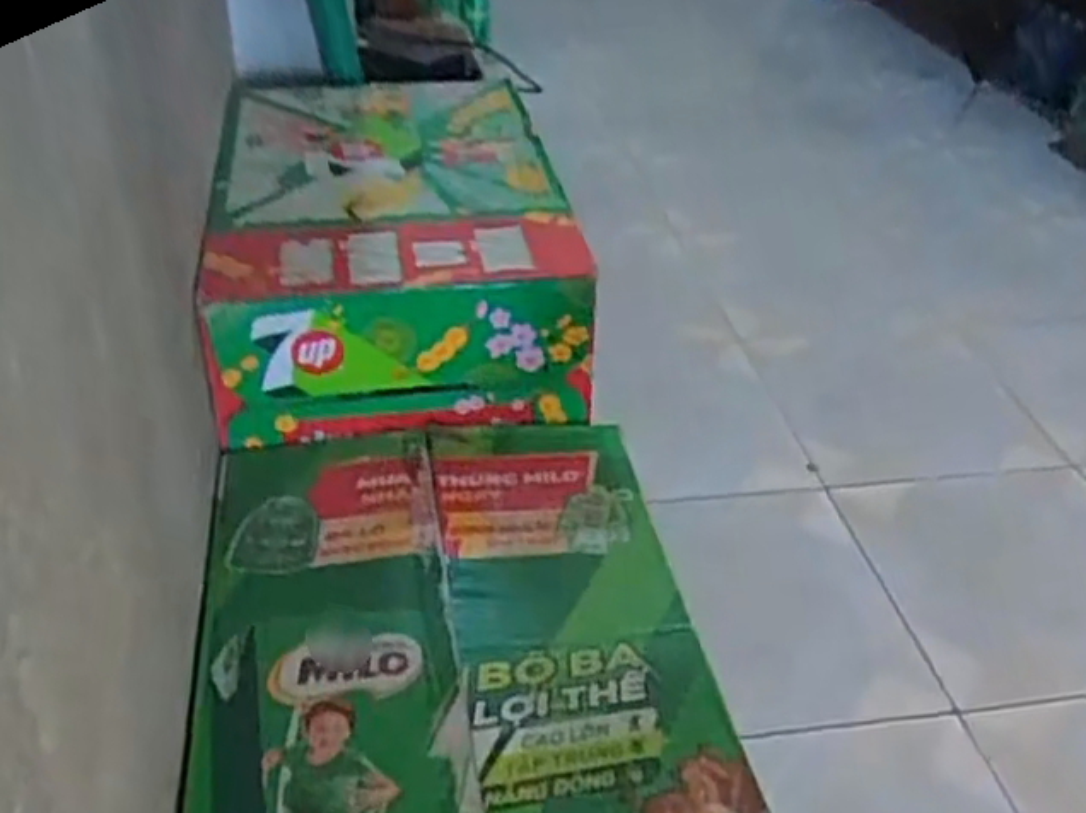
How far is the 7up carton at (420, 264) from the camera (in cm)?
78.2
